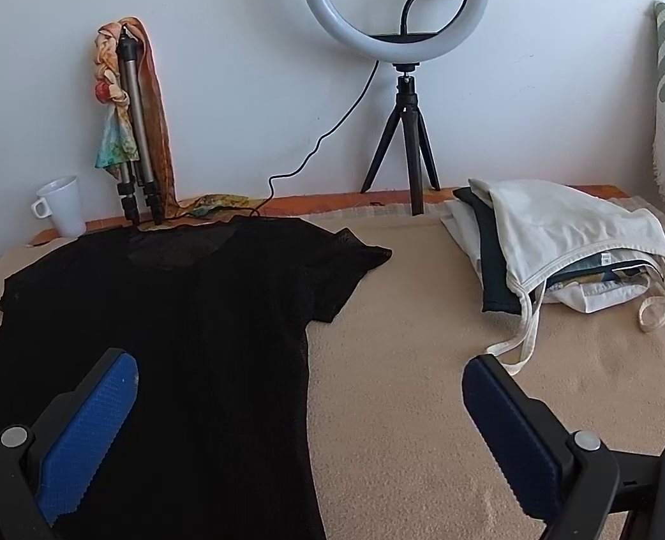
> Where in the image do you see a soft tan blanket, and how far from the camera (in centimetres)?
(412, 446), 25.2 cm
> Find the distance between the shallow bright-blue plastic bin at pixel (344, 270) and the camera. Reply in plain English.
I don't see any shallow bright-blue plastic bin in this image.
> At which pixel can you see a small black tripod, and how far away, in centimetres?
(409, 120), 52.4 cm
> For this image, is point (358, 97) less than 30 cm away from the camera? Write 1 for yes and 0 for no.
0
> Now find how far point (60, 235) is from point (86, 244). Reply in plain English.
Roughly 13.0 cm.
